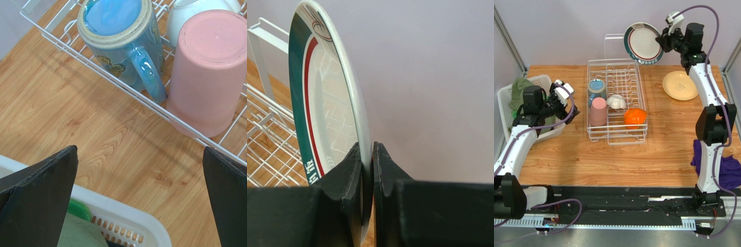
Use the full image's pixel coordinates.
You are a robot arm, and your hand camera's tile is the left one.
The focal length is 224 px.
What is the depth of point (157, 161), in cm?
34.2
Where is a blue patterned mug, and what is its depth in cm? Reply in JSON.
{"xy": [117, 31], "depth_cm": 22.2}
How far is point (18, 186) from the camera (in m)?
0.081
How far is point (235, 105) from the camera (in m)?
0.238
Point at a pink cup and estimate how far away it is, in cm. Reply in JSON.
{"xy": [212, 66], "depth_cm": 17.2}
